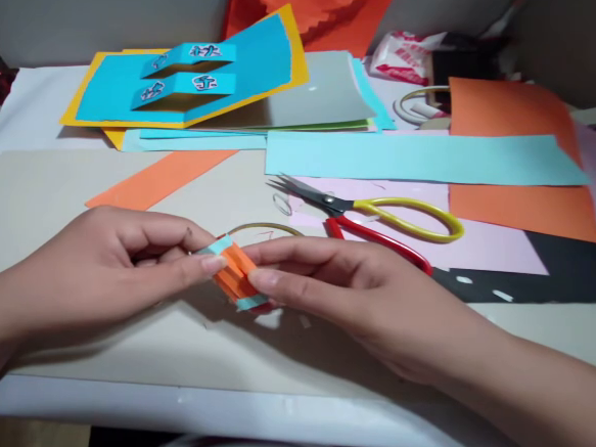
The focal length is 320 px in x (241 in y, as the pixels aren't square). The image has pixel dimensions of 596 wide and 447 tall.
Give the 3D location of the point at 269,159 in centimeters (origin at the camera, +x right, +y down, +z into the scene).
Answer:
(-3.1, -8.8, 33.5)

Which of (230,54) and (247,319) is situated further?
(230,54)

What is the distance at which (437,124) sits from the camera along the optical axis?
1.369 feet

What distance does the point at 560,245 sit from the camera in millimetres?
328

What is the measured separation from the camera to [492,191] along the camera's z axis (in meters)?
0.35

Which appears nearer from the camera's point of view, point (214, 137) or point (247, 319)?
point (247, 319)

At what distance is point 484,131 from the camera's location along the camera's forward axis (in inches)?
15.73

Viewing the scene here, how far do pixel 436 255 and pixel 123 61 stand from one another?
49.0cm

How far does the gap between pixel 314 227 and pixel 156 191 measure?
155 millimetres

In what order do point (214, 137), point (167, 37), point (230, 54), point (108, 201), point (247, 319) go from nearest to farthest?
1. point (247, 319)
2. point (108, 201)
3. point (214, 137)
4. point (230, 54)
5. point (167, 37)

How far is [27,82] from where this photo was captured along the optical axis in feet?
1.27

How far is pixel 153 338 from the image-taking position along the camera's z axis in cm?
21.5

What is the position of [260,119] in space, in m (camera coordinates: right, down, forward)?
(-0.044, -0.161, 0.366)

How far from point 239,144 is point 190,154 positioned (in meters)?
0.06

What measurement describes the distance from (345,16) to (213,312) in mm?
523

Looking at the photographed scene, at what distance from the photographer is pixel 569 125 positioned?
41.3 cm

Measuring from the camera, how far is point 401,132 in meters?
0.40

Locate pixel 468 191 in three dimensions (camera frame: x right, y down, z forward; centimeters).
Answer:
(14.7, -4.1, 34.9)

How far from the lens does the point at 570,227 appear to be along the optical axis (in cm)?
34.0

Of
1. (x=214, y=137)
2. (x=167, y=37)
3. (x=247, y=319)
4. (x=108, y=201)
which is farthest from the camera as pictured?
(x=167, y=37)

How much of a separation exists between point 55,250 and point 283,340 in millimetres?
172

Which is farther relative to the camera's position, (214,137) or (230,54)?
(230,54)

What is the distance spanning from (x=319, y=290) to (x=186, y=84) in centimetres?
32.6
